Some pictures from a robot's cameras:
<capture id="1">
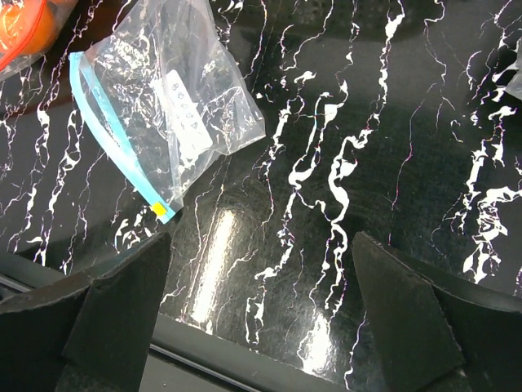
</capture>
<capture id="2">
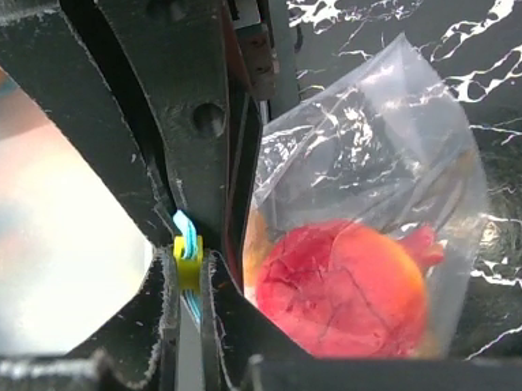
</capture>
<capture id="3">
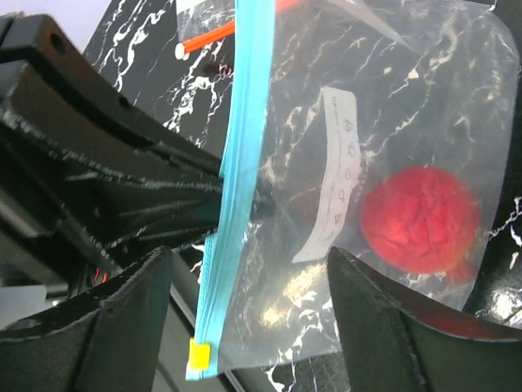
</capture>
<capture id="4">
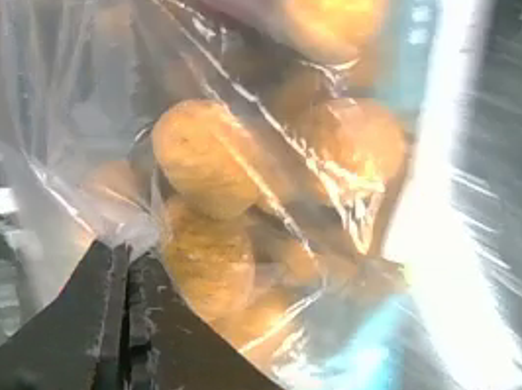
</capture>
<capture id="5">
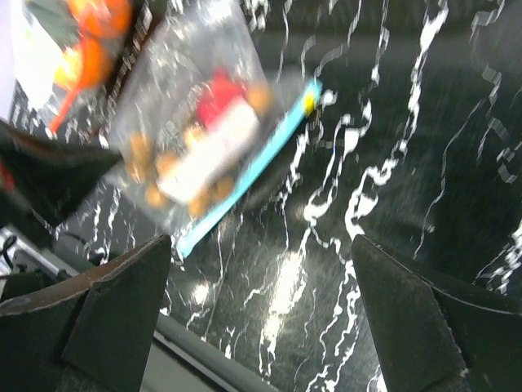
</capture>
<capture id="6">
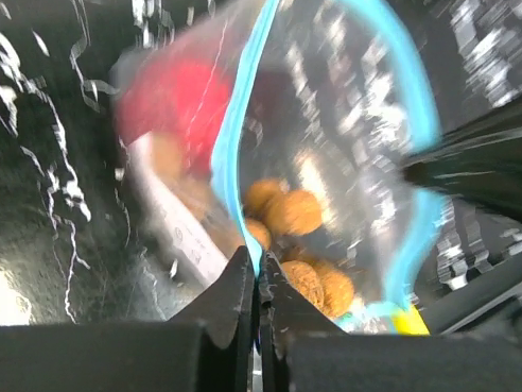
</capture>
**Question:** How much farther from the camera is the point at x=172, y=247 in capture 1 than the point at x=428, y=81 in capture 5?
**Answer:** 8.4 centimeters

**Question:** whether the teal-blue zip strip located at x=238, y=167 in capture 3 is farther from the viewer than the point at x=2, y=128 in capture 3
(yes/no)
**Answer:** yes

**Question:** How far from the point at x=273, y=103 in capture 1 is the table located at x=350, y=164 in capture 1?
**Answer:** about 10.6 centimeters

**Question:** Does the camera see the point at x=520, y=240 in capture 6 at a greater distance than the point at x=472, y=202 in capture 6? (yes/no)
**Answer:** yes

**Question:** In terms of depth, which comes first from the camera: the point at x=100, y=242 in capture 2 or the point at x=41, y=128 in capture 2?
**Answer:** the point at x=100, y=242 in capture 2

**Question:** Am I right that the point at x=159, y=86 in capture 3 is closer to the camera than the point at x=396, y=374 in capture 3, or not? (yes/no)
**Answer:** no

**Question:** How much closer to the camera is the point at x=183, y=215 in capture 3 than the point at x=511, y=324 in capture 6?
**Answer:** 23.1 centimeters

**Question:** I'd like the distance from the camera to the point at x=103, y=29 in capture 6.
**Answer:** about 28.0 centimeters

